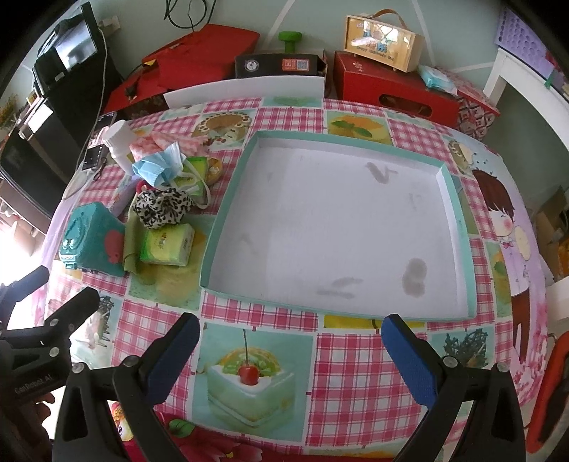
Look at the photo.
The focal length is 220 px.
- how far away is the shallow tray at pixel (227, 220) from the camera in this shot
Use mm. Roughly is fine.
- about 242 mm
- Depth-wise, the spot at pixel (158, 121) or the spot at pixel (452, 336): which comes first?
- the spot at pixel (452, 336)
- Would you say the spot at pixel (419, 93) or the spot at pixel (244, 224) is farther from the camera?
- the spot at pixel (419, 93)
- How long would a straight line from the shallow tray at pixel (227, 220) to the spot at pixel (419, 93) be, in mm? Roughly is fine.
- about 537 mm
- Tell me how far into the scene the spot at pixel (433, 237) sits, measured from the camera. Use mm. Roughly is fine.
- about 232 mm
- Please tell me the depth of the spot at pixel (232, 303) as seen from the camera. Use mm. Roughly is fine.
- about 216 mm
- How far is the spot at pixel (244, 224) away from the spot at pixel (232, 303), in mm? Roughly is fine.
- about 90 mm
